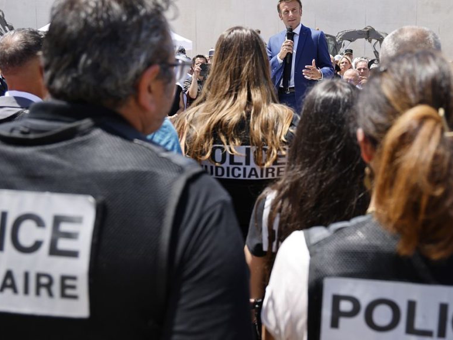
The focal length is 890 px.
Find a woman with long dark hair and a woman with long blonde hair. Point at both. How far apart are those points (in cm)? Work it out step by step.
Woman with long dark hair: pixel (405, 229), depth ≈ 159.0 cm
Woman with long blonde hair: pixel (238, 121), depth ≈ 284.7 cm
Offset in the image plane ≈ 39.2 cm
Depth offset = 284.7 − 159.0 = 125.7 cm
Total distance = √(offset in the image plane² + depth offset²) = √(39.2² + 125.7²) = 131.7 cm
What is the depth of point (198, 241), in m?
1.504
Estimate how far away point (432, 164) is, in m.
1.559
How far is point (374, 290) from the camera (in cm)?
166.1
